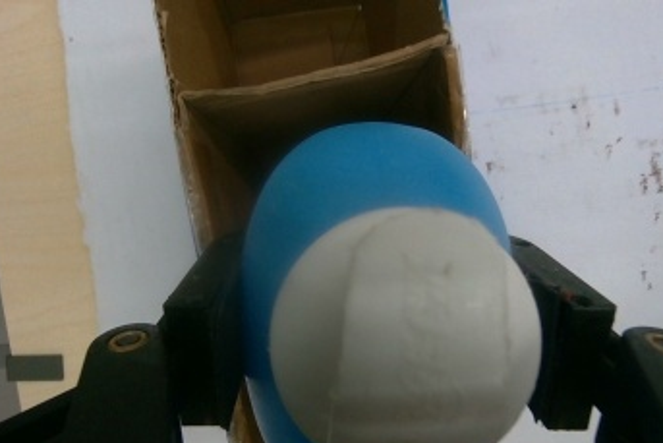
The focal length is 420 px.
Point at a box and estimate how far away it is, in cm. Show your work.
Pixel: (254, 89)
Opposite edges: (176, 124), (459, 78)
Span in pixels = √((459 - 176)² + (124 - 78)²) = 287 px
True span ≈ 9.9 cm
Distance = focal length · true span / span in pixels = 420 · 9.9 / 287 = 14.5 cm
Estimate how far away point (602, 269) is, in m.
0.31
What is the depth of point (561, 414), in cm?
7.6
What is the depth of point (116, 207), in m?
0.32
